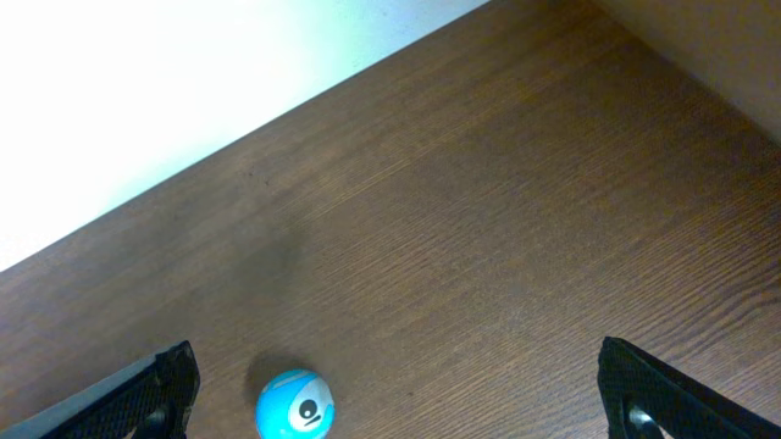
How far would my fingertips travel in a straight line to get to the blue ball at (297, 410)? 22.2 centimeters away.
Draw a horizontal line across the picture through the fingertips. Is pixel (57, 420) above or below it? In the picture, pixel (57, 420) is below the fingertips.
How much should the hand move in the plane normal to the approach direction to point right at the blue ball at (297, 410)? It's 6.5 centimeters to the left and 17.0 centimeters down.
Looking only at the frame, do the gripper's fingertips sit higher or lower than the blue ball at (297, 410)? The gripper's fingertips are higher in the frame.
